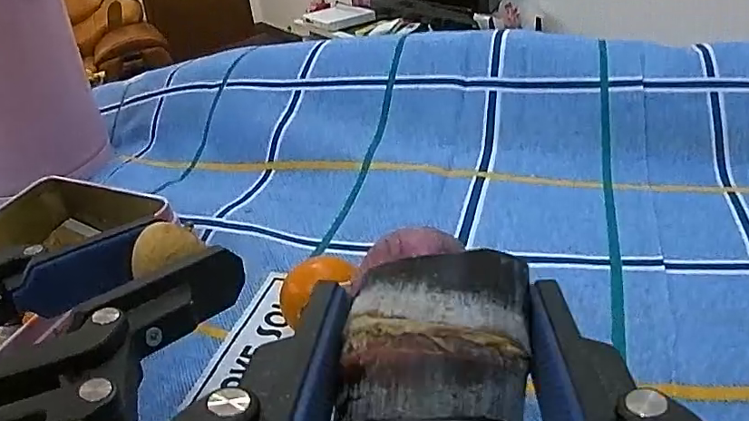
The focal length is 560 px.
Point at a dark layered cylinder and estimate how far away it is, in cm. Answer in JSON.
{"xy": [433, 371], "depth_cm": 8.9}
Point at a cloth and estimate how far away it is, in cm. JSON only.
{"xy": [697, 252], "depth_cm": 25.0}
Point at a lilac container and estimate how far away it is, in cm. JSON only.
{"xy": [17, 63], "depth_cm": 36.2}
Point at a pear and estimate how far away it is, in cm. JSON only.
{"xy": [162, 243], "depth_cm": 14.7}
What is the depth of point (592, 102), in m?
0.36
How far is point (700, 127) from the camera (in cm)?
32.9
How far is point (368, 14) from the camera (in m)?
2.33
